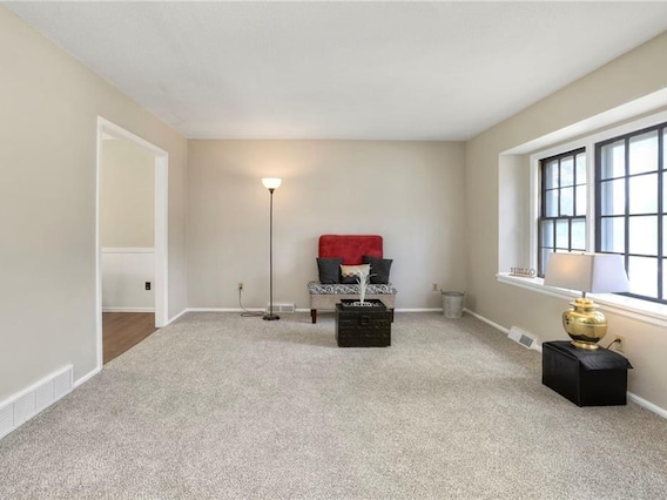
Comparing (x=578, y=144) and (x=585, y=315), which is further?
(x=578, y=144)

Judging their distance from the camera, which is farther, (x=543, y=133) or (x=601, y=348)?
(x=543, y=133)

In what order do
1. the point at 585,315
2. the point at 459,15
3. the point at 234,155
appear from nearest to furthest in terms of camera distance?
the point at 459,15 < the point at 585,315 < the point at 234,155

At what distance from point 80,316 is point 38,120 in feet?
4.57

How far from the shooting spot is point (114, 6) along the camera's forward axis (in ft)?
6.50

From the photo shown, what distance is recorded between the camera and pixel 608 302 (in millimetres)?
2732

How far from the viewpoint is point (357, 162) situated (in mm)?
5112

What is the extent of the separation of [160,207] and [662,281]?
15.9 feet

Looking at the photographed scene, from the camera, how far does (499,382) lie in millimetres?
2749

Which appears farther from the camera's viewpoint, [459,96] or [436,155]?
[436,155]

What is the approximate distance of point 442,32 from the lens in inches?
89.6

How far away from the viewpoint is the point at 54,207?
2.34 m

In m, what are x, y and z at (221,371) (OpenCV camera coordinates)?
(-0.92, 0.99, 2.88)

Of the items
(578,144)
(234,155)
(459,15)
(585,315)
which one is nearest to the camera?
(459,15)

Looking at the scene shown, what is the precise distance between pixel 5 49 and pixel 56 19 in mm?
348

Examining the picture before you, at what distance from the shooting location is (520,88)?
125 inches

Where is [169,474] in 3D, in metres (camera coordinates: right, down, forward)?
(-0.76, 1.04, 1.63)

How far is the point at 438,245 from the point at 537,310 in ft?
5.92

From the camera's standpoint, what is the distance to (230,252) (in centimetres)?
506

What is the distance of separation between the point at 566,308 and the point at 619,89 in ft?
5.76

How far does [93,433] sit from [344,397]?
59.3 inches

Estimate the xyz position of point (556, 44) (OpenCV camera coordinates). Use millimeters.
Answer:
(1474, -1368, 2417)

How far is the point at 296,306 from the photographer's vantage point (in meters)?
5.12
